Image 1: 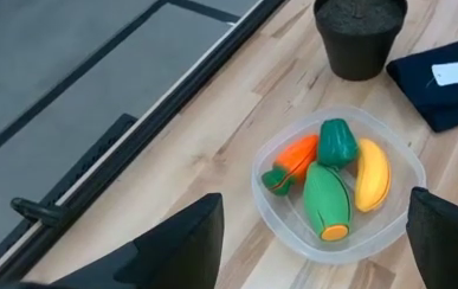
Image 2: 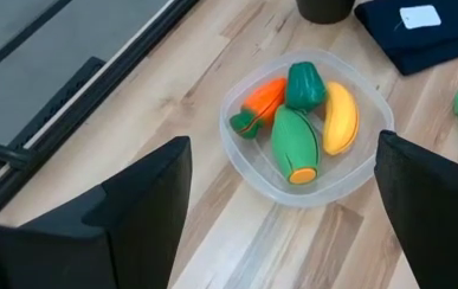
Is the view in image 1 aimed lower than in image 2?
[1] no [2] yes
[1] no
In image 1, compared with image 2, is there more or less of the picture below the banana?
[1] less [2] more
[1] less
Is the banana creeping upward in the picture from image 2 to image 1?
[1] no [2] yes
[1] no
